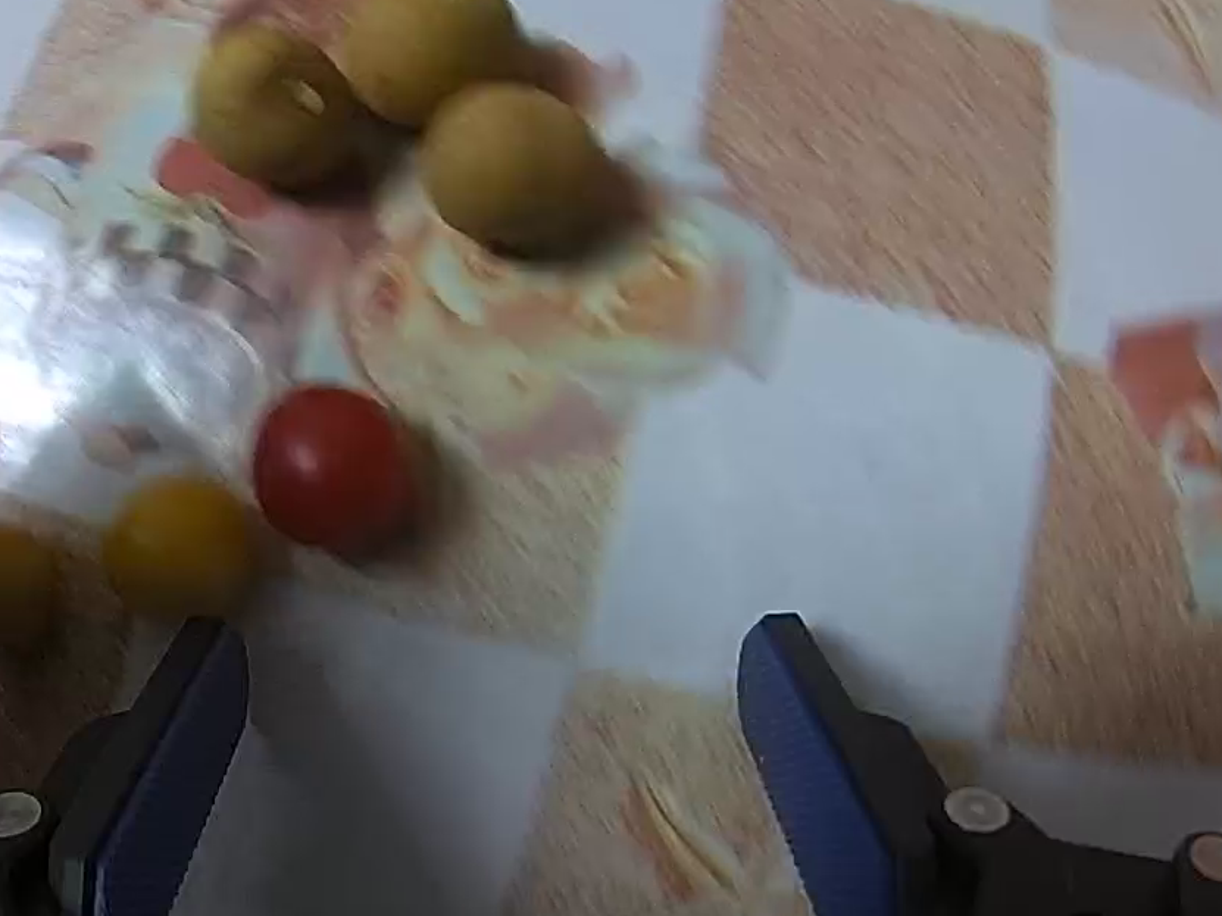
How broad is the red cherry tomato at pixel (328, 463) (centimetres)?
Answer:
2.2
